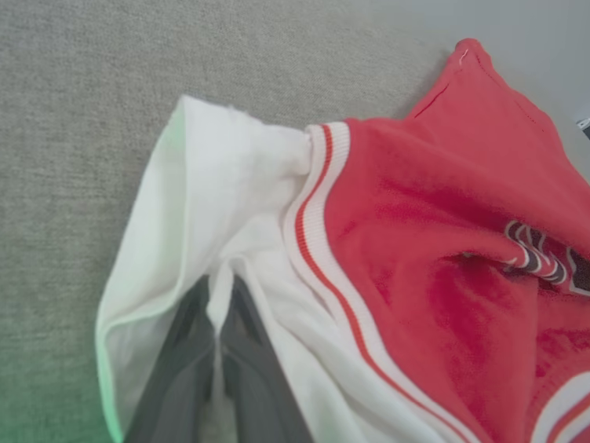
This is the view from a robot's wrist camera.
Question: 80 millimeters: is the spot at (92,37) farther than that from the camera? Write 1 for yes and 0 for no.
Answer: 1

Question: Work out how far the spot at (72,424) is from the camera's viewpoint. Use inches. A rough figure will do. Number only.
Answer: 3

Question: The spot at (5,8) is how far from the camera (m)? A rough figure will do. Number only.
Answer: 0.11

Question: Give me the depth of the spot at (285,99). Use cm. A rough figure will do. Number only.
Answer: 16

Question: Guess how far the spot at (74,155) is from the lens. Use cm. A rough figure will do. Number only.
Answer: 10

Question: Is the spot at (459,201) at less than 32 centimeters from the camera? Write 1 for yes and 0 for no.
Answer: 1

